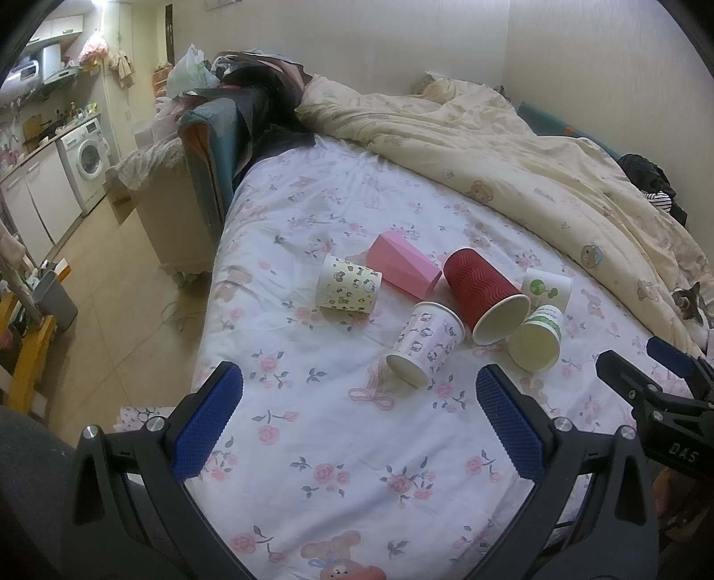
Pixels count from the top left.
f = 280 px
Q: Give the 3D distance separating the red cup at (491, 307) and the floral bedsheet at (338, 466). [cm]
A: 23.2
Q: Which of these two is further from the camera: the red cup at (491, 307), the floral bedsheet?
A: red cup
Q: Give me the longest visible dimension of the pink-print cup at (435, 331). [cm]
A: 8.9
Q: At what distance from the camera does the pink-print cup at (435, 331) appear? [cm]
A: 26.8
